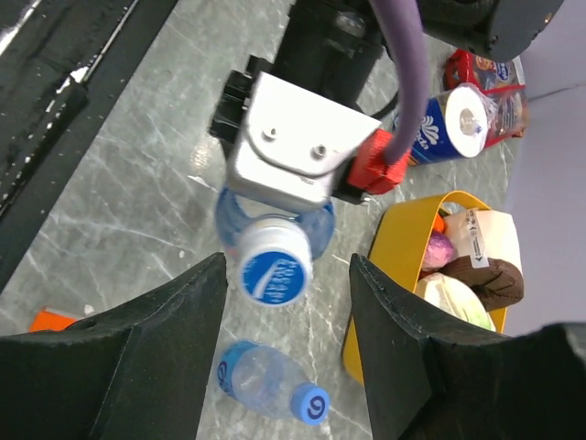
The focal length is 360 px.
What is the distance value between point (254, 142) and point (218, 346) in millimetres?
361

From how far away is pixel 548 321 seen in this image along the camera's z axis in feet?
2.010

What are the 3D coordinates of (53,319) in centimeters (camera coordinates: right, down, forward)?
(-22.7, 9.4, 32.9)

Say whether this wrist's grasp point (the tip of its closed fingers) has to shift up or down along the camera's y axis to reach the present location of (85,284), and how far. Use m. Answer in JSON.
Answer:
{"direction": "down", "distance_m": 0.049}

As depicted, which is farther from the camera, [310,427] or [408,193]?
[408,193]

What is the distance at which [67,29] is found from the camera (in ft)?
1.167

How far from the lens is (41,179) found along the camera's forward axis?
1.144 ft

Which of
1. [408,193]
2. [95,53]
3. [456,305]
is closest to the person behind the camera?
[95,53]

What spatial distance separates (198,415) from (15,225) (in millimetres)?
330

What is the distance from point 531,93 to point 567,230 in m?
0.344

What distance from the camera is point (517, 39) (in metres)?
0.148

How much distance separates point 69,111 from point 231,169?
31.2 centimetres

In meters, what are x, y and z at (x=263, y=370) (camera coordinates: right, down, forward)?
(-0.036, 0.152, 0.358)

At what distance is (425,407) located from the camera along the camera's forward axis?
0.206 feet

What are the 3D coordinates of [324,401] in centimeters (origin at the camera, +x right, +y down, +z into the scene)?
(2.2, 16.2, 31.7)

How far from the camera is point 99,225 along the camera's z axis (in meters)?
0.369

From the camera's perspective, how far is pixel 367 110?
0.565m

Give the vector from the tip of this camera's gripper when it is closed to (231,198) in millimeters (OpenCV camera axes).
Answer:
(-27, -28, 21)

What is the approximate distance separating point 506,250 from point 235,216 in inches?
17.49

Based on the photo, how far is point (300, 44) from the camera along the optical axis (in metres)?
0.195

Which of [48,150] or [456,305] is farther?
[456,305]

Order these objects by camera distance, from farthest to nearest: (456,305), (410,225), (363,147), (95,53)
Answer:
(410,225) → (456,305) → (95,53) → (363,147)

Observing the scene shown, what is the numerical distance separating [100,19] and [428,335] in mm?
446

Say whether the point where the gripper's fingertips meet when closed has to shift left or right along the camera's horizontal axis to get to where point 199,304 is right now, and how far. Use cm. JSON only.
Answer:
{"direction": "left", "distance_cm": 2.6}

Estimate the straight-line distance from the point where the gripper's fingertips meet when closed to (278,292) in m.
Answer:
0.013

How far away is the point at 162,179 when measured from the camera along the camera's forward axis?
403 millimetres
